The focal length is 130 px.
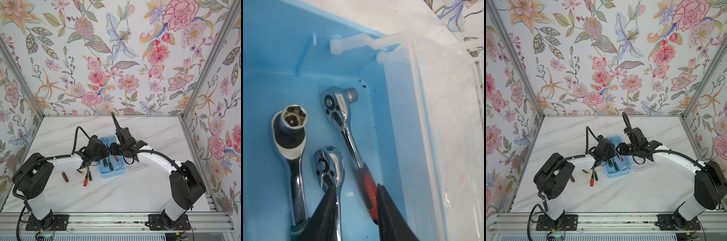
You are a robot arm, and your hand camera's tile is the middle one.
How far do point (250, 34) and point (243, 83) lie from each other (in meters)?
0.04

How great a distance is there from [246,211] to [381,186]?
0.10m

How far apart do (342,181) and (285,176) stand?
0.162 feet

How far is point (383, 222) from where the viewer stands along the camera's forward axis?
80 millimetres

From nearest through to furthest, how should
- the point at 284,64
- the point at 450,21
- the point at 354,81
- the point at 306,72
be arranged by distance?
the point at 284,64 → the point at 306,72 → the point at 354,81 → the point at 450,21

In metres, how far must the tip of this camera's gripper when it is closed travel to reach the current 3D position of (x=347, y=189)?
0.06

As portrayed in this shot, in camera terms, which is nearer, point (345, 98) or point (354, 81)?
point (345, 98)

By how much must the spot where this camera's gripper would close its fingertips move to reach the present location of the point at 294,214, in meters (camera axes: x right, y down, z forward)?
(-0.051, 0.023, 0.014)

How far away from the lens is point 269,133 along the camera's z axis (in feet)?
0.36

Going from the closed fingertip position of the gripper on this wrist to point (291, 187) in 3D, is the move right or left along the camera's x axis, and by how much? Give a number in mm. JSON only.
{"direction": "left", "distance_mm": 54}

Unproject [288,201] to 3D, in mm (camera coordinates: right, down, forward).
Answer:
(-64, 65, 115)

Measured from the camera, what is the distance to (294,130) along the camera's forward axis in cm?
9.7

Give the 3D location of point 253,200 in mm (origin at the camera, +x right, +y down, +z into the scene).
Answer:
(-85, 58, 102)

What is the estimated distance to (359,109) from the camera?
0.565ft

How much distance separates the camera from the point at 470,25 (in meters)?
0.45

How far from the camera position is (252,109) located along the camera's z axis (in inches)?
4.17

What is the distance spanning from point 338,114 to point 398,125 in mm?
64

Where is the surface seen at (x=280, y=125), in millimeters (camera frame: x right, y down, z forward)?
(-62, 3, 98)

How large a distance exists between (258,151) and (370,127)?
0.12 m

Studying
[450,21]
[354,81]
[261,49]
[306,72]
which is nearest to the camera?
[261,49]

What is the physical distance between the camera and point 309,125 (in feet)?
0.43

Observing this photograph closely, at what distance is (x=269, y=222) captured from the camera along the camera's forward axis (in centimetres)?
10.6

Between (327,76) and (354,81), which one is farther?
(354,81)

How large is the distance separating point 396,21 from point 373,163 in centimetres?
24.3

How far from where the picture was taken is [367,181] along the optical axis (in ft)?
0.47

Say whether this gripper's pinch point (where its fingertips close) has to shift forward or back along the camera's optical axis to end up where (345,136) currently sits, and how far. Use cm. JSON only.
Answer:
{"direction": "forward", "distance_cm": 4.4}

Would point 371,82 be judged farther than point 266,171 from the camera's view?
Yes
